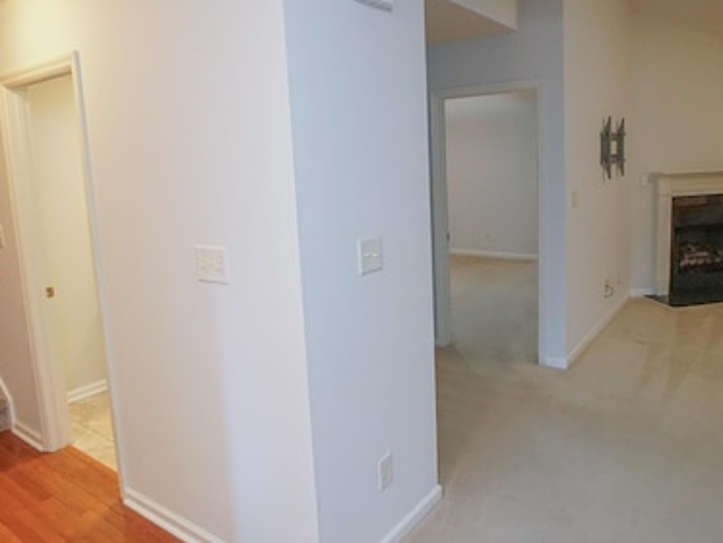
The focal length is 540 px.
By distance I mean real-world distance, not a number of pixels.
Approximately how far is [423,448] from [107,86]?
1.89 meters

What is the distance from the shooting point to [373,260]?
1.89 metres

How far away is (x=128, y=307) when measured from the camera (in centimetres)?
229

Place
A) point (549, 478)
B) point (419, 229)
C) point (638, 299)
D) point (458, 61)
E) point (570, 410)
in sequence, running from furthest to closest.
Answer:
point (638, 299), point (458, 61), point (570, 410), point (549, 478), point (419, 229)

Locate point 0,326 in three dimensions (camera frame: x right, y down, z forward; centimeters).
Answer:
(-199, 29, 324)

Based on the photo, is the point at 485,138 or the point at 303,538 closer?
the point at 303,538

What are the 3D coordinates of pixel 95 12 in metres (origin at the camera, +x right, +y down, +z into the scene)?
(-0.99, -0.98, 2.07)

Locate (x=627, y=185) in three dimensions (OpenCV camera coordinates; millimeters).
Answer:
(2652, -861, 5100)

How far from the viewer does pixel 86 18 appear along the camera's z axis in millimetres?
2117

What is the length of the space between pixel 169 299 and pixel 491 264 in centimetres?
620

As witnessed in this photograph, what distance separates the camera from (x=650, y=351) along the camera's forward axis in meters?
3.90

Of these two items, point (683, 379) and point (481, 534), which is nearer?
point (481, 534)

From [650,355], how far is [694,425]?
105 cm

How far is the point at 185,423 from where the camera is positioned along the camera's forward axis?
86.0 inches

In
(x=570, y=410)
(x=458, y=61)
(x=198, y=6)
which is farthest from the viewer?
(x=458, y=61)

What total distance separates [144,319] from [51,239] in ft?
5.64

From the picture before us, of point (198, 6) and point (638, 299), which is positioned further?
point (638, 299)

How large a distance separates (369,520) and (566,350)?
2257 millimetres

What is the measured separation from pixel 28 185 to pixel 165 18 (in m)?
1.44

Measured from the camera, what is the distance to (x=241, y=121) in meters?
1.67

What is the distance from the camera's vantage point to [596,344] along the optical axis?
413 centimetres

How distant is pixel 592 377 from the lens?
11.7ft

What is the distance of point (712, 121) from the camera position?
5128 mm
